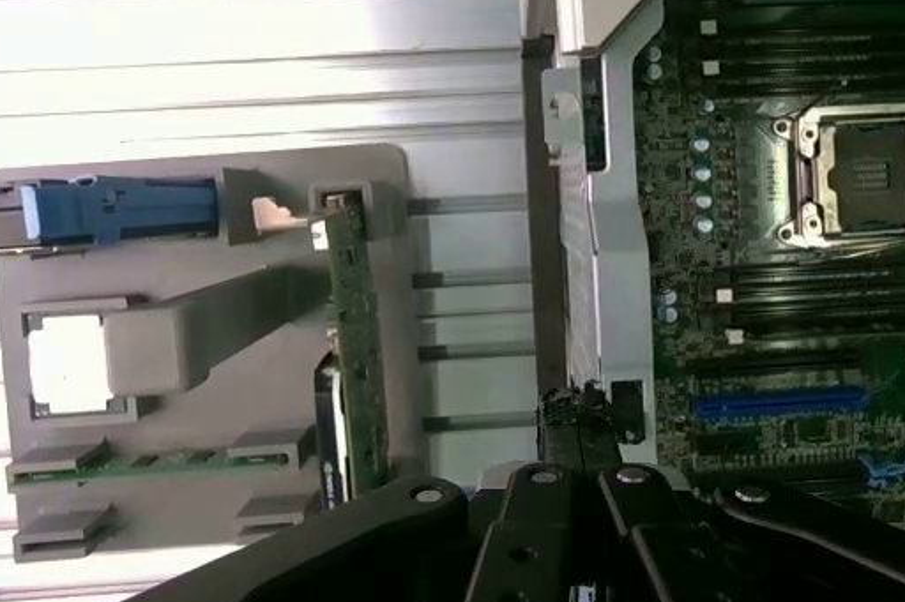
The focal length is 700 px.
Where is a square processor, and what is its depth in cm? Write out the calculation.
Pixel: (68, 366)
Edge pixels: (64, 314), (73, 414)
Span in the image = sqrt((73 - 64)^2 + (414 - 314)^2) = 100 px
Actual span ≈ 5.2 cm
Depth = focal length * actual span / span in the image = 700 * 5.2 / 100 = 36.4 cm
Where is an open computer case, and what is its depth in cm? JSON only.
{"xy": [589, 135], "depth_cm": 22.6}
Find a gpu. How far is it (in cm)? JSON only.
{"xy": [350, 320], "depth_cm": 30.6}
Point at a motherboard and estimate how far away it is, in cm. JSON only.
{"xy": [861, 313], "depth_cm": 36.6}
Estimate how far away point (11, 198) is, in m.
0.218
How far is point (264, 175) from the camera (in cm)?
36.9
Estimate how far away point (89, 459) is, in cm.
35.3
